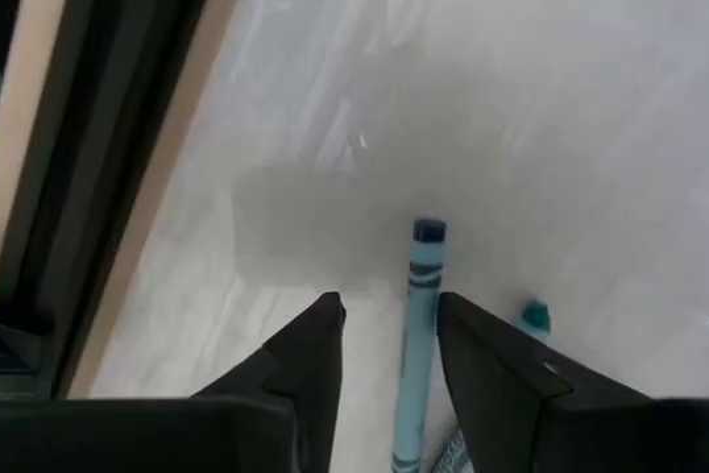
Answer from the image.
Input: Find: distance between gripper tips and the blue crayon at 419,344. Measure in m.
Output: 0.016
